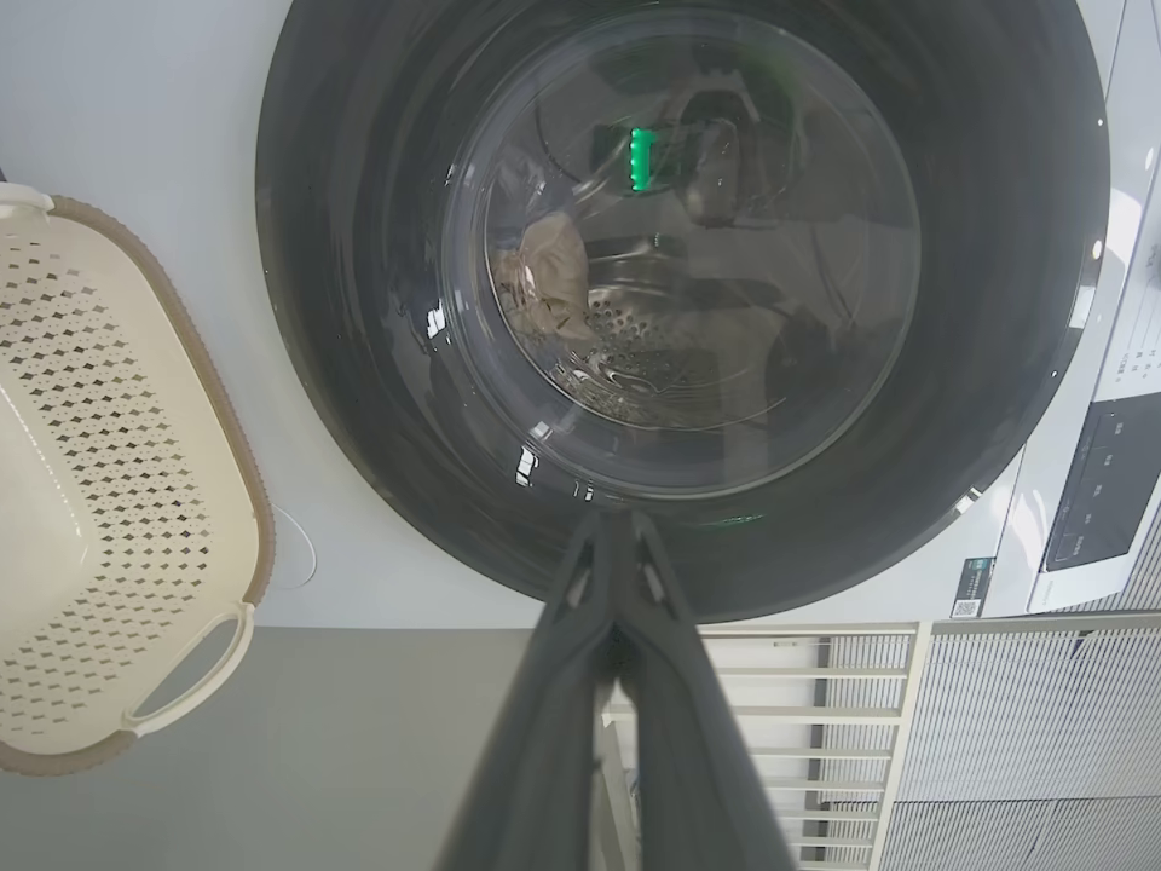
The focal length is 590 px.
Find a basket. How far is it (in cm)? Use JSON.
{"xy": [64, 509], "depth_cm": 41.5}
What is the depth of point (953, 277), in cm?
32.0
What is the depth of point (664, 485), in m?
0.41
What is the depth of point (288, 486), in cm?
45.9
